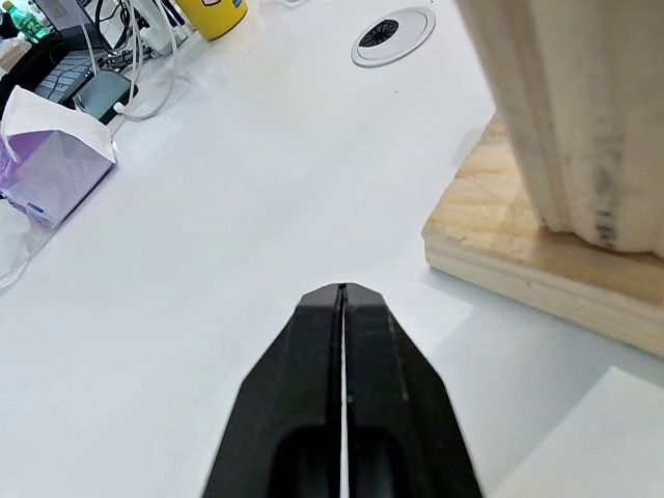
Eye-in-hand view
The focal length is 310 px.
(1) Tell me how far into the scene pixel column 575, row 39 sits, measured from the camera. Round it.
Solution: Roughly 0.05m.
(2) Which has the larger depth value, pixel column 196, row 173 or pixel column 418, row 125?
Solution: My answer is pixel column 196, row 173.
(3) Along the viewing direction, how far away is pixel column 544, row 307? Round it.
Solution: I'd say 0.10m.
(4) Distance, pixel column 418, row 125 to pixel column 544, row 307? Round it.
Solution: Approximately 0.12m.
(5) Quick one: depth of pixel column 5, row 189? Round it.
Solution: I'd say 0.30m.
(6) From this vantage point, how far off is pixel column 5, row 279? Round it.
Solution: 0.32m from the camera.
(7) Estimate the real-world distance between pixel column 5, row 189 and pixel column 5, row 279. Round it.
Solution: About 0.09m.
